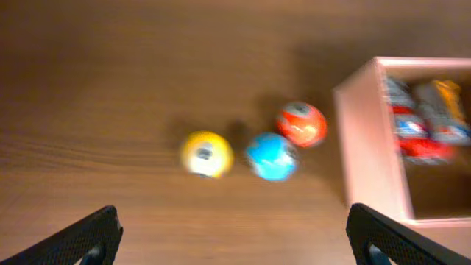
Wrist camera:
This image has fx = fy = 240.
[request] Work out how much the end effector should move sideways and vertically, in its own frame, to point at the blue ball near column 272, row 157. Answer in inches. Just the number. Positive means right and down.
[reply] (1.8, 3.3)
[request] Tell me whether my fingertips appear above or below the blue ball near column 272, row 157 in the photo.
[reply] below
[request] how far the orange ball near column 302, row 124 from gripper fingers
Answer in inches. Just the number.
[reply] 9.3
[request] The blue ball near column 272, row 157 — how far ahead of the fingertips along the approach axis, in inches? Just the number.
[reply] 7.1
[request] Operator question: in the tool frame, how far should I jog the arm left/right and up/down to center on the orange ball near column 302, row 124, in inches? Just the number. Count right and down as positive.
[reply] (3.4, 2.1)
